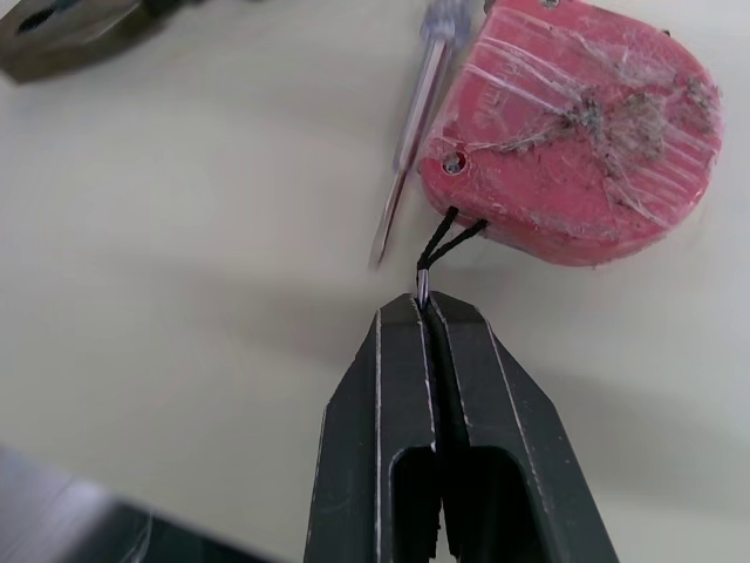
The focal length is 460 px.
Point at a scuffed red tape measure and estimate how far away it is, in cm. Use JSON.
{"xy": [574, 137], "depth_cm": 9.0}
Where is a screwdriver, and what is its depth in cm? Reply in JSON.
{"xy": [447, 24], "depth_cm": 11.5}
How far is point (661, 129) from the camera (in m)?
0.09
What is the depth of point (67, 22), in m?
0.12
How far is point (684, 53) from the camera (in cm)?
9.3
